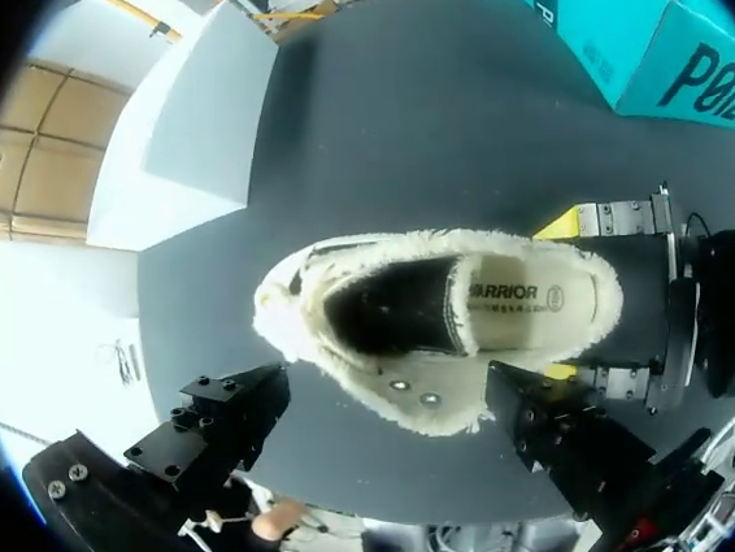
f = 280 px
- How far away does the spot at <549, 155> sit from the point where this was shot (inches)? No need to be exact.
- I'd say 7in.
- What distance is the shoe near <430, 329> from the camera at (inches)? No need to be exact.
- About 5in from the camera.
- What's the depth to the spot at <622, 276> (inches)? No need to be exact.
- It's about 6in away.
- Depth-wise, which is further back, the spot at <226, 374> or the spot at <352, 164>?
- The spot at <226, 374> is further away.
